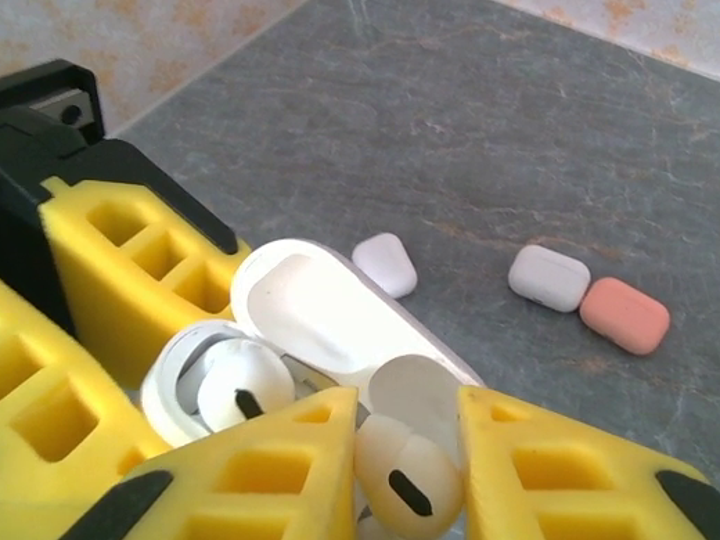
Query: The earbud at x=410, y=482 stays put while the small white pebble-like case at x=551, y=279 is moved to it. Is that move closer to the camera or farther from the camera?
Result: Closer.
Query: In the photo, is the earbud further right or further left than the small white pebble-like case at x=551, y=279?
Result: Left.
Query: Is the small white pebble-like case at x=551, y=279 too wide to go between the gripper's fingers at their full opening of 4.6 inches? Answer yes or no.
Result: No.
